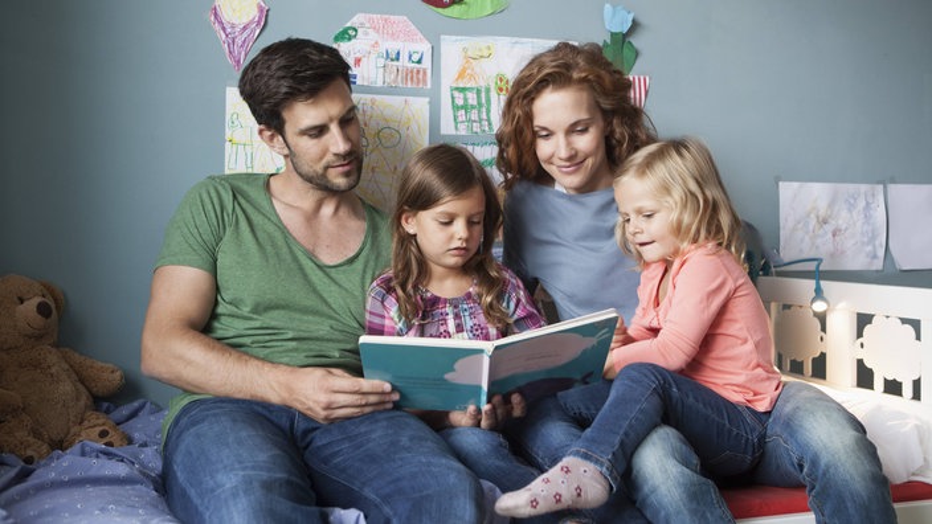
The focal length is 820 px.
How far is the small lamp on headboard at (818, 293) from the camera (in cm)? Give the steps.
Endpoints: (772, 266), (821, 266)
Physical size ≈ 10.7 cm
Apparent size = 821 - 772 = 49 px
Depth = focal length · physical size / apparent size = 820 · 10.7 / 49 = 179.1 cm
